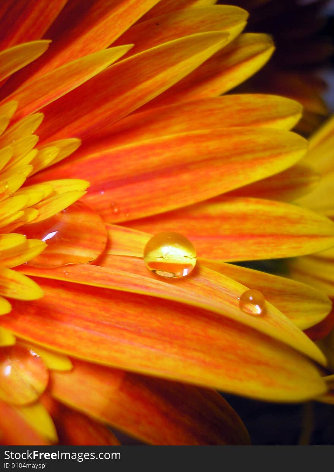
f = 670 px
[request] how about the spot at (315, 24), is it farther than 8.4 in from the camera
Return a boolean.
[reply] false
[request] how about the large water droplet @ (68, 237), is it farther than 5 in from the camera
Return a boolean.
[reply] false
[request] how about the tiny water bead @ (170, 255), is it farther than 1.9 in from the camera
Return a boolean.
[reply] true
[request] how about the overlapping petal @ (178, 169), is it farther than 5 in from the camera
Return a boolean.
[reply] false
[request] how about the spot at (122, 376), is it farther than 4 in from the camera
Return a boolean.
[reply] false
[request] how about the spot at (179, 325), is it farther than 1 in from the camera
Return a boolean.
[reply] true
